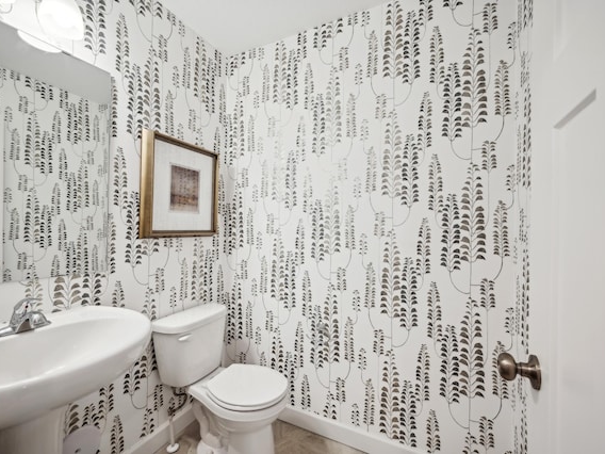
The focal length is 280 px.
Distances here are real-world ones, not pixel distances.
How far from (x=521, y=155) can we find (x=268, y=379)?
1552 millimetres

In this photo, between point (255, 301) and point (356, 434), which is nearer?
point (356, 434)

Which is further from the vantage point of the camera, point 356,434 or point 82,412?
point 356,434

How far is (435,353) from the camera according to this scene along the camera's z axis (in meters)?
1.43

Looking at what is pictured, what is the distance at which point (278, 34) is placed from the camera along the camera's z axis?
176 cm

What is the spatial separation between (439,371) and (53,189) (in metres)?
1.93

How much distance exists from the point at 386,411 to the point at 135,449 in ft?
4.31

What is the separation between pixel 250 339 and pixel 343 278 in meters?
0.81

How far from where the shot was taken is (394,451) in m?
1.49

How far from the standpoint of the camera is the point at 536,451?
635 millimetres

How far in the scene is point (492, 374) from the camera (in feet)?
4.35

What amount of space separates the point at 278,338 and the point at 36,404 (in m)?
1.30

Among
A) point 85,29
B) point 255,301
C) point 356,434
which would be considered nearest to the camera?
point 85,29

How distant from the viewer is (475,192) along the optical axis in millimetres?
1367

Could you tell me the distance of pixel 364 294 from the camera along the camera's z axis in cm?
157

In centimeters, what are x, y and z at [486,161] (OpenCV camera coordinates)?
(87, -31, 135)

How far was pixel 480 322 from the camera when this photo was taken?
1.35m

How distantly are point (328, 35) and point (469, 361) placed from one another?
192cm

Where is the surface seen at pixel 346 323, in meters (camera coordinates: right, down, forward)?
(0.25, 0.55, 1.62)

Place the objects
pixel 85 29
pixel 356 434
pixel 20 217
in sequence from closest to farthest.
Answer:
pixel 20 217, pixel 85 29, pixel 356 434

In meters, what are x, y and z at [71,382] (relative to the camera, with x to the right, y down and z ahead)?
(-0.59, 0.40, 0.70)

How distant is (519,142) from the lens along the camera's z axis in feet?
4.01
